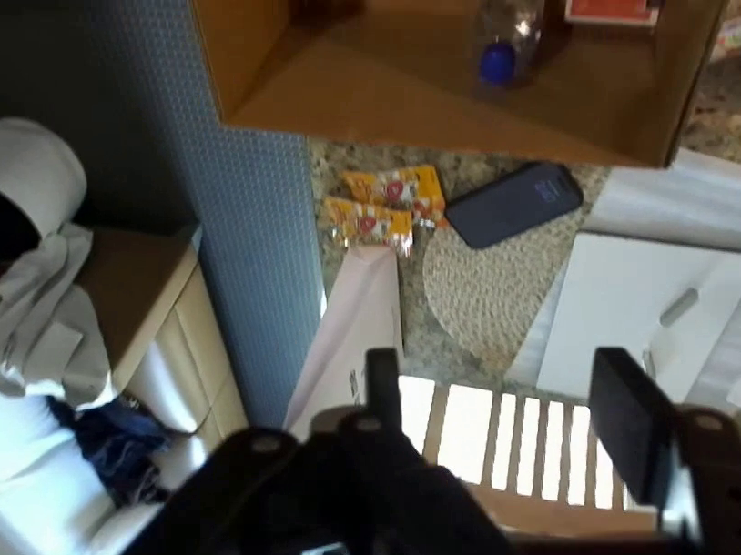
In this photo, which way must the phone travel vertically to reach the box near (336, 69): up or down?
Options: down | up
up
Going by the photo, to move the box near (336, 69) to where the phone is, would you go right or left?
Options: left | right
right
